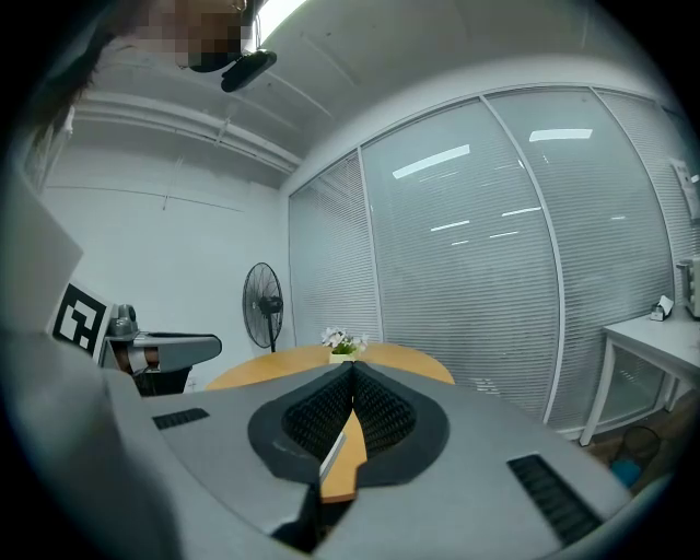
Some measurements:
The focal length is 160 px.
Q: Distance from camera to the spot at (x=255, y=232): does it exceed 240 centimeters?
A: no
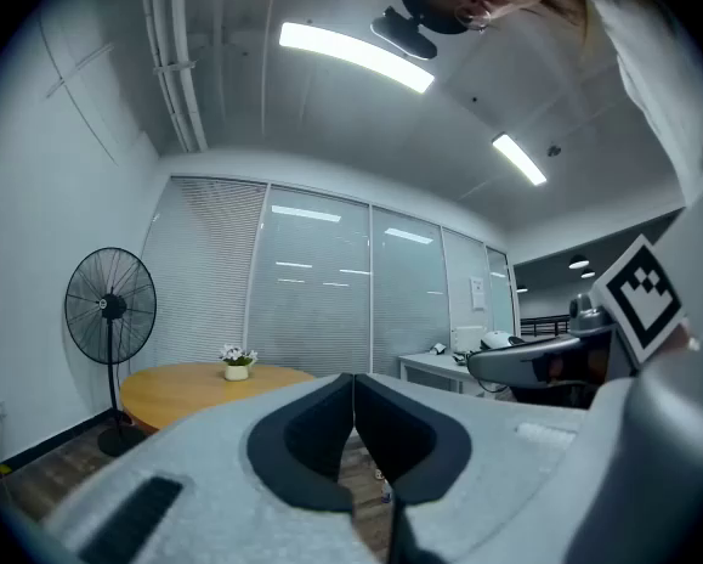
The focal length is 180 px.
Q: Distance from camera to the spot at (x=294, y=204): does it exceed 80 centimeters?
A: yes
